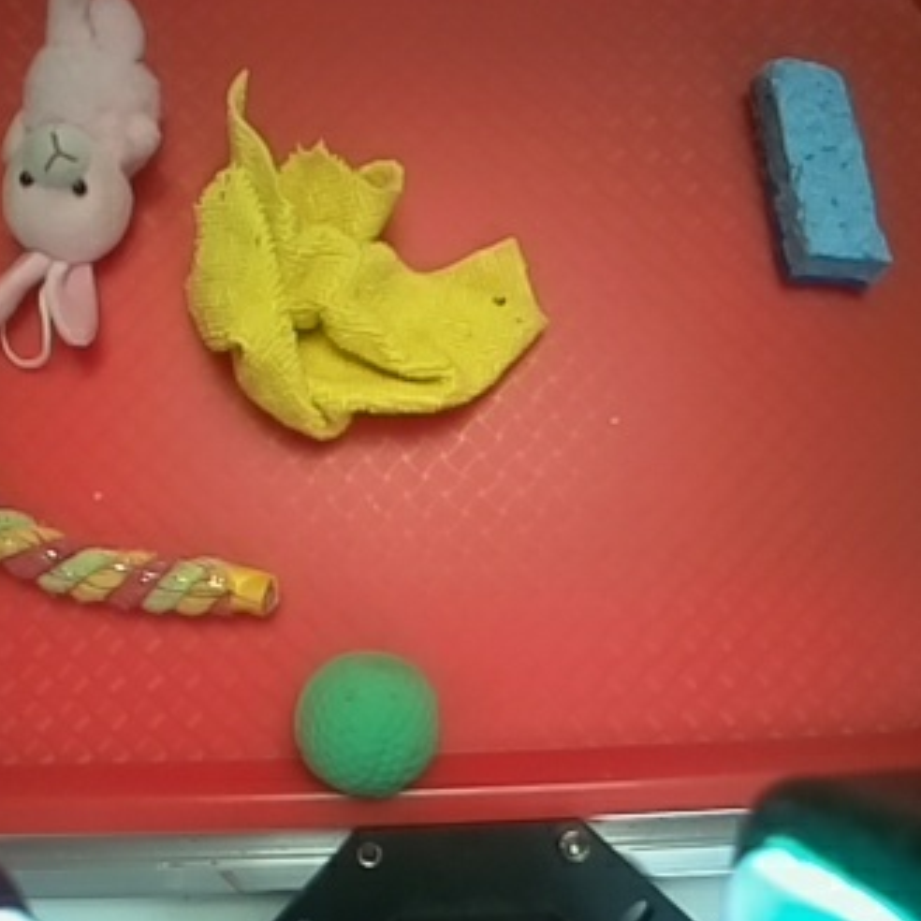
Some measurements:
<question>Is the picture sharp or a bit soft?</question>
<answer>The picture is a bit soft, with fine details slightly blurred.</answer>
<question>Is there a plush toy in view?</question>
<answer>Yes, there is a plush toy at the left side.</answer>
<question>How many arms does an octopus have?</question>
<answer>Eight arms</answer>
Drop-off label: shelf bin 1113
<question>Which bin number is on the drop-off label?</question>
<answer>The drop-off label says bin 1113.</answer>
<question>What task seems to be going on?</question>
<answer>A gripper seems to be positioned to pick up or sort small items on a red surface.</answer>
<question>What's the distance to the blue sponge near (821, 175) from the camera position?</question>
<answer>Maybe 28.3 cm.</answer>
